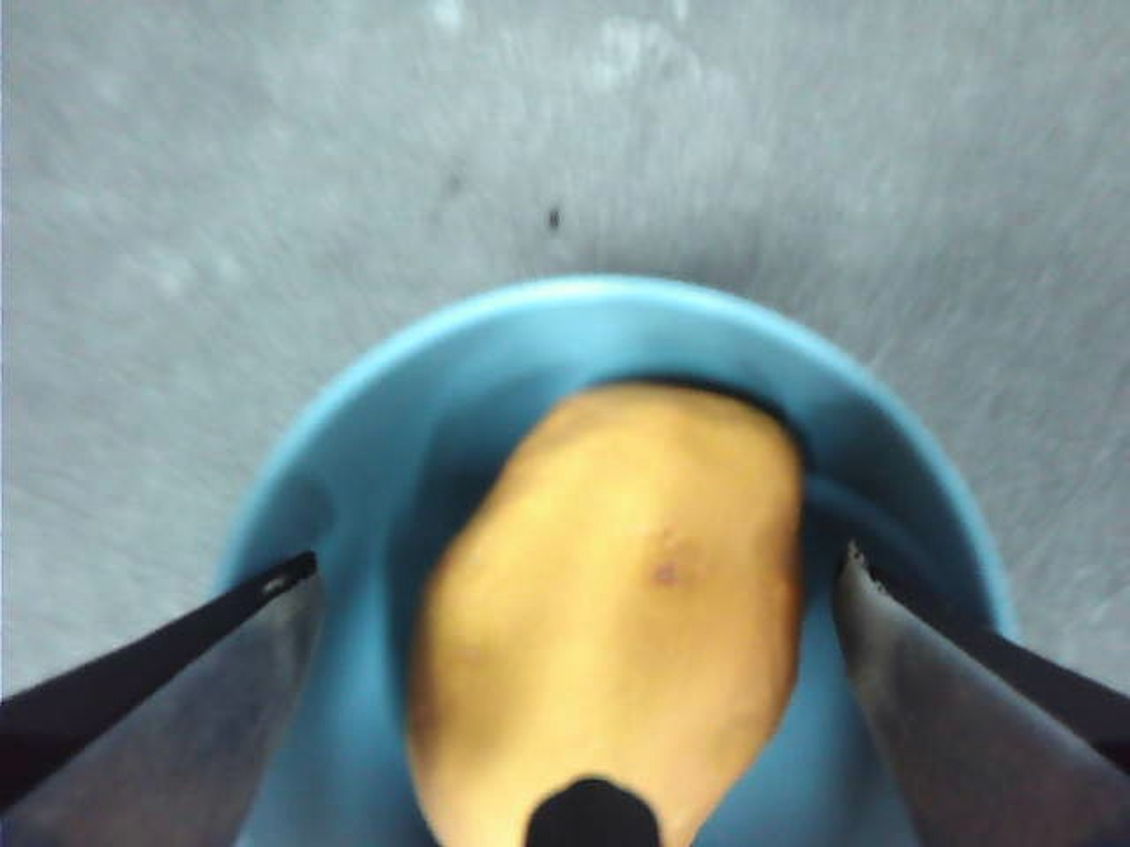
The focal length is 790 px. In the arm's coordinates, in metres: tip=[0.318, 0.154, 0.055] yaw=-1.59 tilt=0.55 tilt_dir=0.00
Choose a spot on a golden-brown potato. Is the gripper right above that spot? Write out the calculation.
Golden-brown potato: at (610, 602)
Spot straight below the gripper: (578, 574)
Error right in the image ≈ 0.005 m
Error up in the image ≈ -0.004 m
Image right, in the arm's axes = (cos(yaw), sin(yaw)) = (cos(-1.59), sin(-1.59)) = (-0.019, -1.000)
Image up, in the arm's axes = (-sin(yaw), cos(yaw)) = (1.000, -0.019)
Move = error right × image right + error up × image up = 0.005 × (-0.019, -1.000) + (-0.004) × (1.000, -0.019) = (-0.004, -0.005) m
Target = tip + move = (0.318, 0.154) + (-0.004, -0.005) = (0.314, 0.149) m
Distance to move = √((-0.004)² + (-0.005)²) = 0.006 m
Lined up (within 0.02 m)? 0.006 < 0.02, so yes
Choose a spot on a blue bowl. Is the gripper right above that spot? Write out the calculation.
Blue bowl: at (355, 512)
Spot straight below the gripper: (578, 574)
Error right in the image ≈ -0.039 m
Error up in the image ≈ 0.010 m
Image right, in the arm's axes = (cos(yaw), sin(yaw)) = (cos(-1.59), sin(-1.59)) = (-0.019, -1.000)
Image up, in the arm's axes = (-sin(yaw), cos(yaw)) = (1.000, -0.019)
Move = error right × image right + error up × image up = -0.039 × (-0.019, -1.000) + 0.010 × (1.000, -0.019) = (0.011, 0.039) m
Target = tip + move = (0.318, 0.154) + (0.011, 0.039) = (0.329, 0.193) m
Distance to move = √(0.011² + 0.039²) = 0.041 m
Lined up (within 0.02 m)? 0.041 ≥ 0.02, so no
